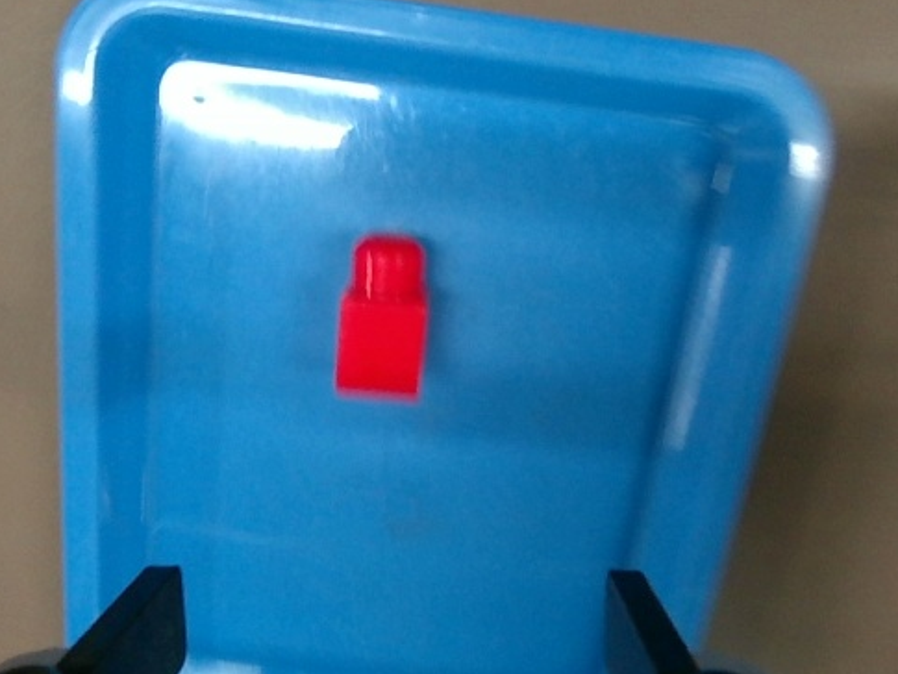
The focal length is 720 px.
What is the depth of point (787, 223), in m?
0.25
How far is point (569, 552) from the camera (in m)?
0.32
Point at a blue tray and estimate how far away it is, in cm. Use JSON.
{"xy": [608, 193], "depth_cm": 27.6}
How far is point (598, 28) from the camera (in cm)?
23.2
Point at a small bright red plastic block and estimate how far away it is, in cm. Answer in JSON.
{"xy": [386, 306], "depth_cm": 25.5}
